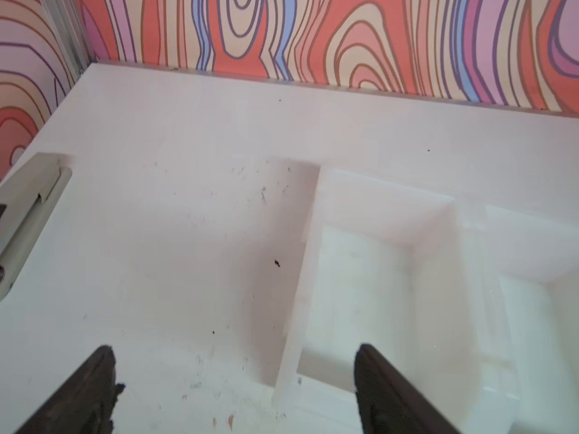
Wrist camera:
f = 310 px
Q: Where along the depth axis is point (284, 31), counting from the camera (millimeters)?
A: ~450mm.
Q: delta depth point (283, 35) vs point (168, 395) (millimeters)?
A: ~213mm.
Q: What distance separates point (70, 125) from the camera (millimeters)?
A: ~365mm.
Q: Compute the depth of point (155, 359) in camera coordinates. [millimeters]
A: ~250mm.
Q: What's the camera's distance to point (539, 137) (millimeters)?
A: ~477mm.
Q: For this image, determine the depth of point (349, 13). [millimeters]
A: ~435mm.
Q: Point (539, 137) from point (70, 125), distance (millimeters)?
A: ~637mm.
